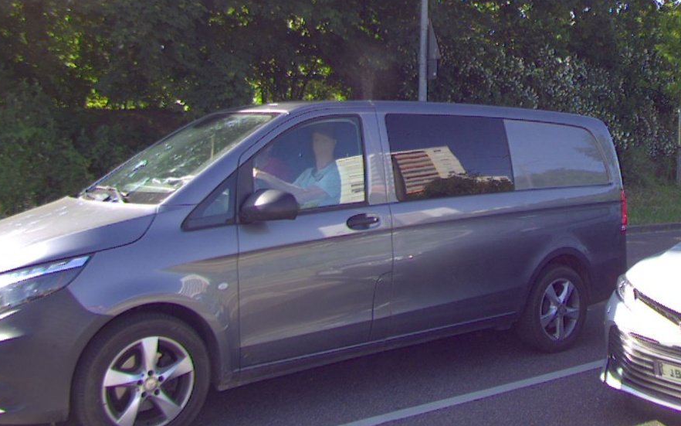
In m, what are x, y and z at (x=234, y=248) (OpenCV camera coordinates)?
(-0.57, 0.18, 4.39)

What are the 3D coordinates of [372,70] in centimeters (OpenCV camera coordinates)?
(71, -294, 1639)

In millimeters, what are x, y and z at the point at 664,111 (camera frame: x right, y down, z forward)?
(10725, -3190, 24112)

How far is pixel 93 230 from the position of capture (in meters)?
4.15

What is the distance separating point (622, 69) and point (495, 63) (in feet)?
20.7

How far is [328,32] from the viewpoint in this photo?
15.4 m

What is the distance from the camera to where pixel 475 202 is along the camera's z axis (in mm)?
5315

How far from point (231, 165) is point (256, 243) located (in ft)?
1.51

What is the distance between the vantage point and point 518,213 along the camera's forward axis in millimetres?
5537

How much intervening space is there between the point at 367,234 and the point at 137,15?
8.73 metres

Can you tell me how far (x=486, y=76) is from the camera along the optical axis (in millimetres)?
19155

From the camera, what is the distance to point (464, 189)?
205 inches

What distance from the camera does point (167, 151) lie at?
5762 mm

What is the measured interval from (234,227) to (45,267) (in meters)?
0.96

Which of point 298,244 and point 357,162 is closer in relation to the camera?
point 298,244

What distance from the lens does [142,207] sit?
426 cm

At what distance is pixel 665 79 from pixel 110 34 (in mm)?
18426

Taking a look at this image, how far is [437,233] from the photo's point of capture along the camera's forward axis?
16.6 feet

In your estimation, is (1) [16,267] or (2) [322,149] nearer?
(1) [16,267]

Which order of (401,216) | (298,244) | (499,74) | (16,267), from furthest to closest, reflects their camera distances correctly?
1. (499,74)
2. (401,216)
3. (298,244)
4. (16,267)

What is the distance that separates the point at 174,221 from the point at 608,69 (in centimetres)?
2111

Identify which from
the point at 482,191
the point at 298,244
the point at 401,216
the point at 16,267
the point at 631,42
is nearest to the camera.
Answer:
the point at 16,267

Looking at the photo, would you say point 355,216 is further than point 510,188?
No
